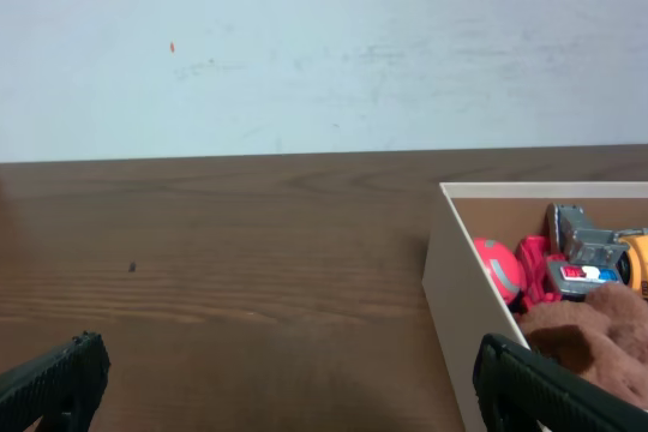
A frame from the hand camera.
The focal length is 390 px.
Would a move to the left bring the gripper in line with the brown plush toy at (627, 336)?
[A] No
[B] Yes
A
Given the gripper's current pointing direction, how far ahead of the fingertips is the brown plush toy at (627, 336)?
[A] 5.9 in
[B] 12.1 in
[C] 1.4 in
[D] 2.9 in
D
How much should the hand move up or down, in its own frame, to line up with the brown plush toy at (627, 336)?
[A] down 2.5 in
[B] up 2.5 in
A
